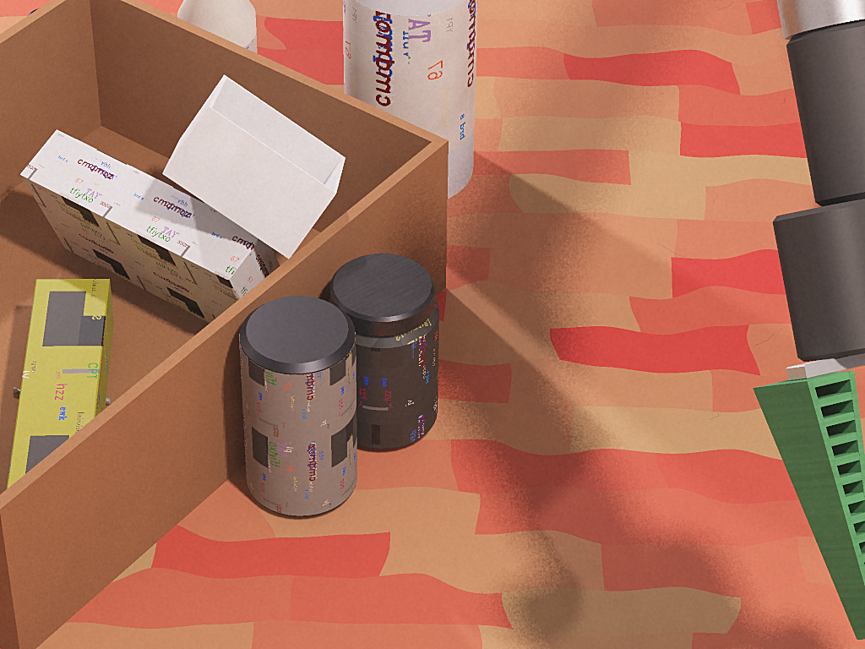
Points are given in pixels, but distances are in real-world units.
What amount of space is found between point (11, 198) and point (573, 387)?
41.3 centimetres

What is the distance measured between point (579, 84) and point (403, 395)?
1.319 feet

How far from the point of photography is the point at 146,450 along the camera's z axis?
4.721 ft

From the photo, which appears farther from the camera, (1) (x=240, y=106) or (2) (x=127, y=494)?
(1) (x=240, y=106)

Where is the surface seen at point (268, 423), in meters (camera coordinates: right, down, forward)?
(-0.094, 0.057, 1.457)

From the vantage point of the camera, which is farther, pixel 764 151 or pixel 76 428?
pixel 764 151

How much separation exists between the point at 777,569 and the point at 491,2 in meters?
0.597

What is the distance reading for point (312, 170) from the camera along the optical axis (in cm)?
160.3

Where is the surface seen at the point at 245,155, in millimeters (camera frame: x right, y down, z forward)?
(-111, -100, 1517)

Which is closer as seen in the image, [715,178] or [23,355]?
[23,355]

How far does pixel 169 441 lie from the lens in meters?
1.455

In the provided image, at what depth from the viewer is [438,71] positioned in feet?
5.439

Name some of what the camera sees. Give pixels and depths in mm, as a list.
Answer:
- bin [255, 168]: 1519 mm
- can [299, 405]: 1442 mm

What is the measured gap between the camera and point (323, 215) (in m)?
1.688

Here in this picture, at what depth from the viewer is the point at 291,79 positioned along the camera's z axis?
1.633 metres

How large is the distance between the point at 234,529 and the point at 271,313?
135 mm

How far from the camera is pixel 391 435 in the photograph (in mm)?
1535

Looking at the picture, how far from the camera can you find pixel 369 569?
1476mm
